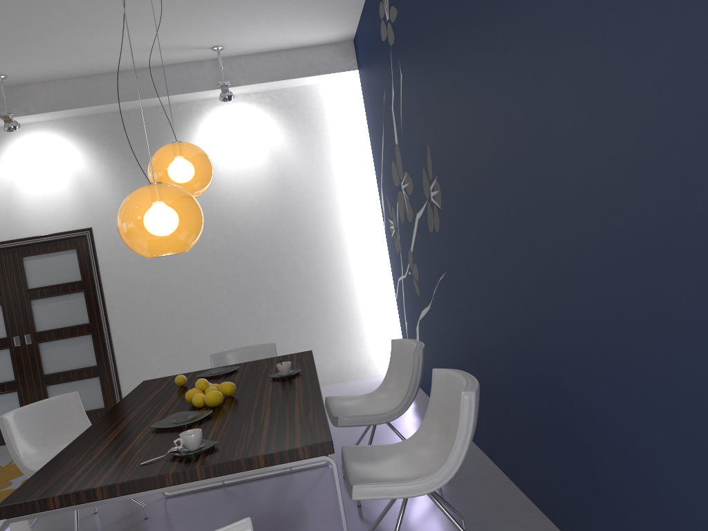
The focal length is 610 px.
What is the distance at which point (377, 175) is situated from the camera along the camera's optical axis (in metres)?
6.22

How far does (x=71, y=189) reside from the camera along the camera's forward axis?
6300 mm

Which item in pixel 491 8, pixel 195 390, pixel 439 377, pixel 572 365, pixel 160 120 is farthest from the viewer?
pixel 160 120

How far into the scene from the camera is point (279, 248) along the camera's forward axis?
6532 millimetres

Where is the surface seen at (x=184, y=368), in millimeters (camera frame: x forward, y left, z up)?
(6448, 1785, -1080)

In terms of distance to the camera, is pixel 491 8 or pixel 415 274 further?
pixel 415 274

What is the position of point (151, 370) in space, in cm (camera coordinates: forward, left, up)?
(641, 212, -110)

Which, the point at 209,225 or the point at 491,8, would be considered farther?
the point at 209,225

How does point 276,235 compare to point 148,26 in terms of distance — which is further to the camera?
point 276,235

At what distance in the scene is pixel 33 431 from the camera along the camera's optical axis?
12.1 ft

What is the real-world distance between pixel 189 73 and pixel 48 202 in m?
1.96

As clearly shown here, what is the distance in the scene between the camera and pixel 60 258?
6.34 meters

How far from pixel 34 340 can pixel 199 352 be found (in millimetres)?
1674

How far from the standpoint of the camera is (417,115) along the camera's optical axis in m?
4.14

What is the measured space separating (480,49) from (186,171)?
163cm

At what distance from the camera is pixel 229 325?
6.49 metres

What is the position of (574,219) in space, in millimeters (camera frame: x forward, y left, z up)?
(2146, -773, 161)

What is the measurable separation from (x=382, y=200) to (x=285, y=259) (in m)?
1.23

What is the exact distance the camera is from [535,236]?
2.51 meters

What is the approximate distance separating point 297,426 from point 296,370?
1.09m

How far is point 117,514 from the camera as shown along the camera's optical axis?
12.7 ft

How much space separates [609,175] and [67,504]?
204cm

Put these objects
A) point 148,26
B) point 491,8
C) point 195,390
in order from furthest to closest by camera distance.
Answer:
point 148,26 → point 195,390 → point 491,8
